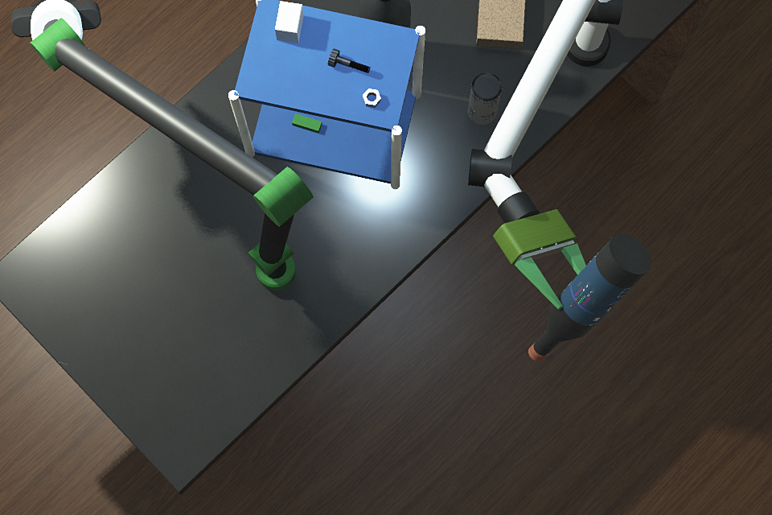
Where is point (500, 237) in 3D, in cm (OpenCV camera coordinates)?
(18.7, -3.2, 237.2)

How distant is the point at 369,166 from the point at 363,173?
0.017 meters

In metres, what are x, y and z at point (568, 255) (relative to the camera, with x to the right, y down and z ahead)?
(0.303, -0.003, 2.411)

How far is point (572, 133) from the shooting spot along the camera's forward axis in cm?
331.1

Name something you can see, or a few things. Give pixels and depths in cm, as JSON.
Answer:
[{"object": "block", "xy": [289, 22], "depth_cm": 231.5}, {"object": "bolt", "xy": [345, 62], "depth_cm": 232.7}]

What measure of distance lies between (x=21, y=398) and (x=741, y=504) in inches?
62.01

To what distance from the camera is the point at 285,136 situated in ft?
8.608

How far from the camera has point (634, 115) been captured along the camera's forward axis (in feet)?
10.899

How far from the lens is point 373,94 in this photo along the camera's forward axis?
2.332 meters

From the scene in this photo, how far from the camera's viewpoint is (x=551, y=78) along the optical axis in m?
2.419

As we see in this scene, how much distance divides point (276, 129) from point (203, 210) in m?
0.196

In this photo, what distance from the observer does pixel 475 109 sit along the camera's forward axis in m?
2.572

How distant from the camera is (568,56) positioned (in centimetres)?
267.1

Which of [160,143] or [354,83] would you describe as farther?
[160,143]

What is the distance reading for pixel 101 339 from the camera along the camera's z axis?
2549 mm

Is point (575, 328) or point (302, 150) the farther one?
point (302, 150)

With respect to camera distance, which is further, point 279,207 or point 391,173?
point 391,173

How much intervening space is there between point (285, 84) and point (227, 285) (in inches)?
16.53
